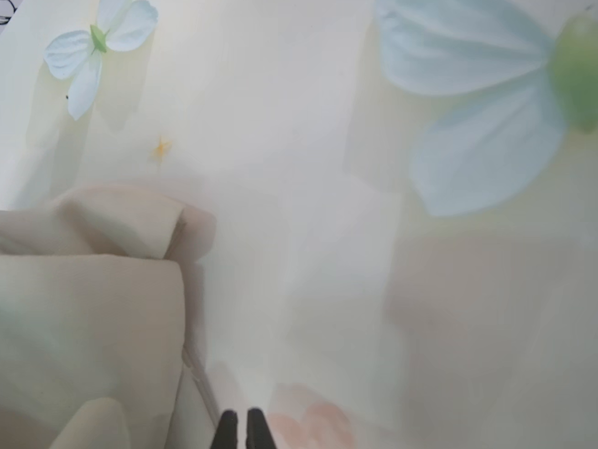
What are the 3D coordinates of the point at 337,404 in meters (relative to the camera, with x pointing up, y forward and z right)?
(-0.061, 0.112, 0.013)

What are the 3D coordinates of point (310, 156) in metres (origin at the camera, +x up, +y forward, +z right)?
(0.026, 0.131, 0.003)

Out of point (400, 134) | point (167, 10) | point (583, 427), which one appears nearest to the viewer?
point (583, 427)

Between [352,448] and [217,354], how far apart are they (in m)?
0.062

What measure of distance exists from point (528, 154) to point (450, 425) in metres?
0.080

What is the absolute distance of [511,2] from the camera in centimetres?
11.7

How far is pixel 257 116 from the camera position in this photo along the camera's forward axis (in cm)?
14.3

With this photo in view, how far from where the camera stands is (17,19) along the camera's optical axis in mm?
245

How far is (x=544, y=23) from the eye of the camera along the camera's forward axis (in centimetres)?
11.3

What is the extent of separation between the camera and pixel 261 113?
5.62 inches

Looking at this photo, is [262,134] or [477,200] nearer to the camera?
[477,200]

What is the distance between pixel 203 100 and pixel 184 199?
4.9 centimetres

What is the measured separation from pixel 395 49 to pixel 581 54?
1.99 inches

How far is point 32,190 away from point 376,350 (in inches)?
10.03

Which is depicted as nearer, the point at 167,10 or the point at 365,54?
the point at 365,54

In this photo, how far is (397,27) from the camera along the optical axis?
0.420 feet

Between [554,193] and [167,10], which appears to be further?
[167,10]

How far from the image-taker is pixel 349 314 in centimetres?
11.6

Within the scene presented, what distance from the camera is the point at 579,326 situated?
97mm

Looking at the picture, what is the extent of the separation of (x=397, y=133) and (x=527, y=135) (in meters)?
0.036

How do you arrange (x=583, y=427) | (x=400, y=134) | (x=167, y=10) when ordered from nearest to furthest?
1. (x=583, y=427)
2. (x=400, y=134)
3. (x=167, y=10)

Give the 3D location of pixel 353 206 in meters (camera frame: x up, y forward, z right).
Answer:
(0.006, 0.122, 0.019)

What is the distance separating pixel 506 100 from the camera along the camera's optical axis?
113 mm
